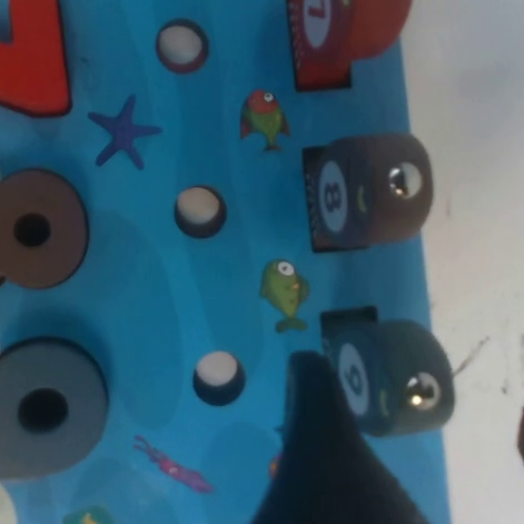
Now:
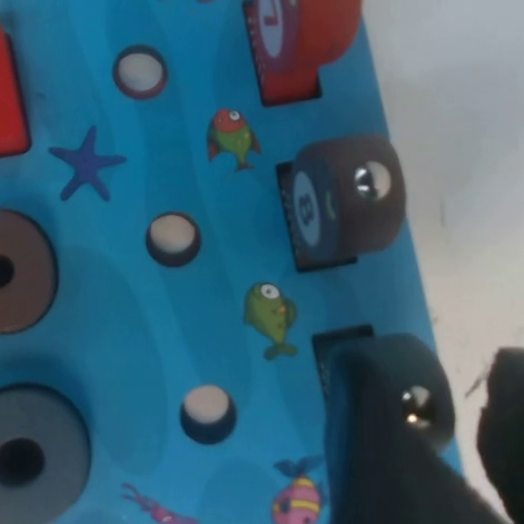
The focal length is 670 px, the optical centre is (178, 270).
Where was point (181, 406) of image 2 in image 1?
[195, 369]
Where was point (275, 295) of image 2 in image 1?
[290, 272]
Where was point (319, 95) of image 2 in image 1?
[349, 85]
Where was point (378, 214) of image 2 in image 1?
[403, 210]
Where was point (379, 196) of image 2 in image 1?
[410, 195]
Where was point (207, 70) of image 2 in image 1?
[246, 50]
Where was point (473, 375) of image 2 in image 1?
[461, 358]
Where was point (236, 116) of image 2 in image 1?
[270, 98]
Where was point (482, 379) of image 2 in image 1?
[468, 363]
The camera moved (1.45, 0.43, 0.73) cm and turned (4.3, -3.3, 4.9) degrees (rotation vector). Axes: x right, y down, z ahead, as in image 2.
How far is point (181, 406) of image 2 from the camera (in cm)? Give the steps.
Match in image 1: (195, 369)
Lens distortion: small
Corrected for the turn = (195, 369) rotated by (-4.3, 3.3, -4.9) degrees = (245, 418)
Parallax in x = 245 - 181 = 64 px
Pixels from centre = 245 - 178 = 67 px
Depth = (focal length * move right - pixels from centre * move ahead) / parallax = (670 * 1.45 - 67 * 0.73) / 64 = (971.5 - 48.91) / 64 = 922.59 / 64 = 14.4 cm
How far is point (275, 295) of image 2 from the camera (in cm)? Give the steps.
Match in image 1: (290, 272)
Lens distortion: small
Corrected for the turn = (290, 272) rotated by (-4.3, 3.3, -4.9) degrees = (332, 311)
Parallax in x = 332 - 275 = 57 px
Pixels from centre = 332 - 178 = 154 px
Depth = (focal length * move right - pixels from centre * move ahead) / parallax = (670 * 1.45 - 154 * 0.73) / 57 = (971.5 - 112.42) / 57 = 859.08 / 57 = 15.1 cm
